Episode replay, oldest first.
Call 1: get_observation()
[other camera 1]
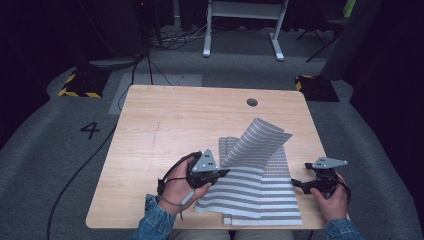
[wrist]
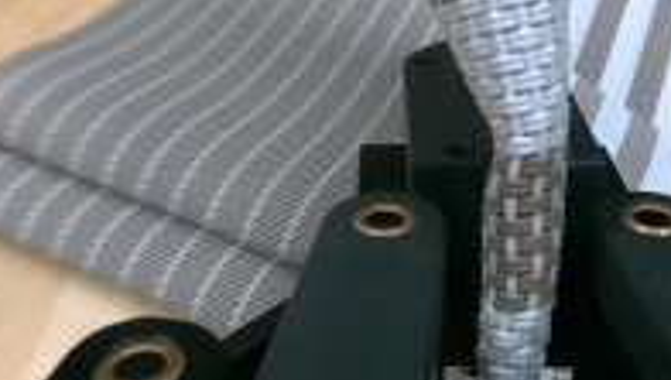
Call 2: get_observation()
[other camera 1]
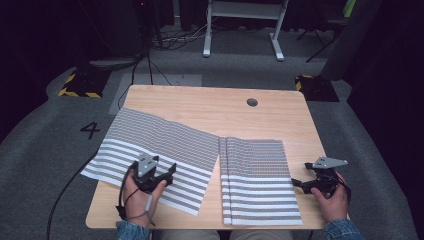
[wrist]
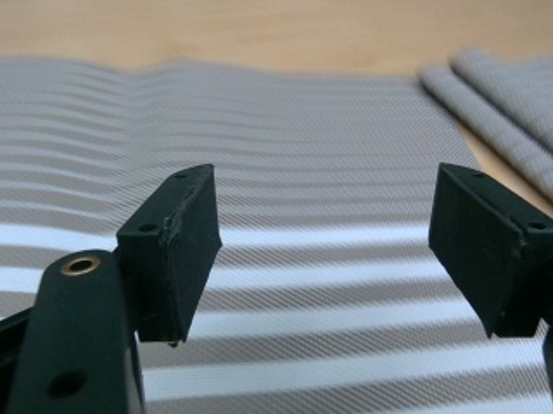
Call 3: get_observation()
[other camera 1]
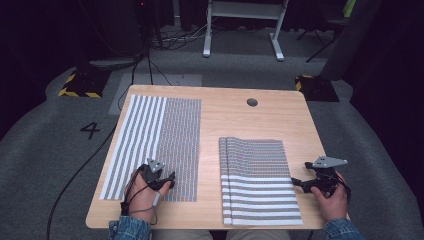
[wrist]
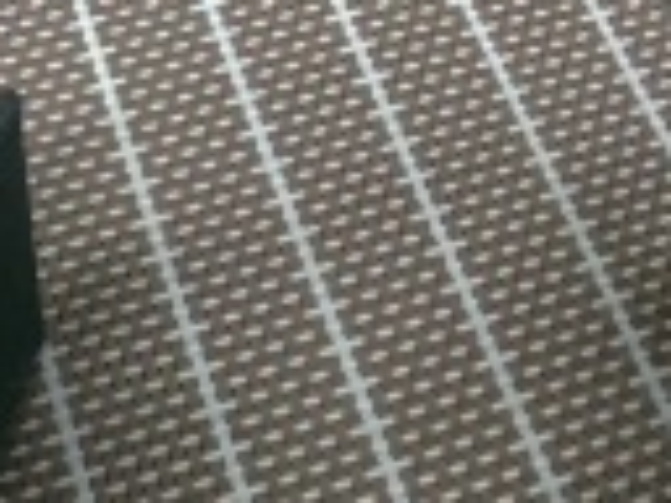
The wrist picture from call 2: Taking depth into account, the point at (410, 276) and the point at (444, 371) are 5.3 centimeters apart.
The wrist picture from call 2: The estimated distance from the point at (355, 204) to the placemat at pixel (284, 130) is 8.6 centimeters.
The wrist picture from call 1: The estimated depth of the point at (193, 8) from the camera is 30.6 centimeters.
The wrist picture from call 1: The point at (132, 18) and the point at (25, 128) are 6.7 centimeters apart.
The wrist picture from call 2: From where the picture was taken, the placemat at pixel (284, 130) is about 28.9 centimeters away.
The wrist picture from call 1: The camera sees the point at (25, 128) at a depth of 26.1 centimeters.
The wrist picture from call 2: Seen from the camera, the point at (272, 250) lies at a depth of 21.8 centimeters.
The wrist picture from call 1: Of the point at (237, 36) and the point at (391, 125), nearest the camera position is the point at (391, 125).
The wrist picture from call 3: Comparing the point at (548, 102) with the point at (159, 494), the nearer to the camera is the point at (159, 494).
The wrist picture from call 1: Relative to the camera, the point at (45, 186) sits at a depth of 25.6 centimeters.
